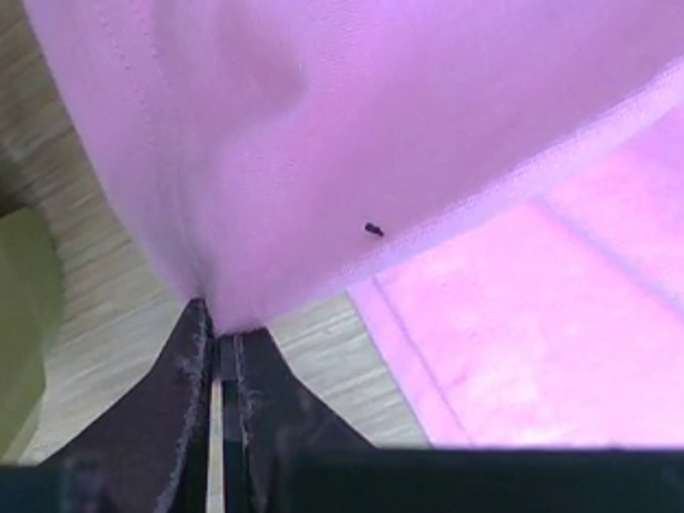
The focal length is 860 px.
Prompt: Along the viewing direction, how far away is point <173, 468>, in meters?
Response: 0.080 meters.

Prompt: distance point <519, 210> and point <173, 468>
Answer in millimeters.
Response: 145 millimeters.

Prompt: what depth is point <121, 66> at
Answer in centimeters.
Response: 16.8 centimeters.

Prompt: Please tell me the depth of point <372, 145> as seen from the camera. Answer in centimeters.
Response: 17.1 centimeters.

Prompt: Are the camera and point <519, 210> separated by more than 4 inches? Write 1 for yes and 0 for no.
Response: 1

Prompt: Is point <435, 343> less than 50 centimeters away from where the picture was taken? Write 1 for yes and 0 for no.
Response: 1

